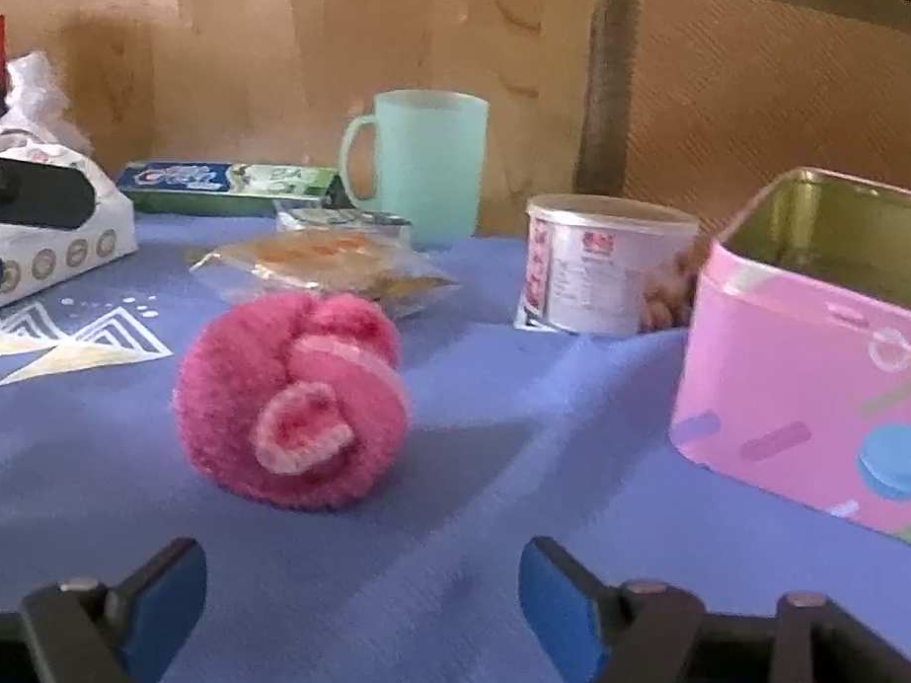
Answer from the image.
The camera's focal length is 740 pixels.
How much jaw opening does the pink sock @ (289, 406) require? 6.7 cm wide.
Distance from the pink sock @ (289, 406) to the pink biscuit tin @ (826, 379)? Around 15.2 cm.
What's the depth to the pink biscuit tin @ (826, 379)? It's about 18.2 cm away.
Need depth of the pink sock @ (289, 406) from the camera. It's roughly 17.7 cm from the lens.
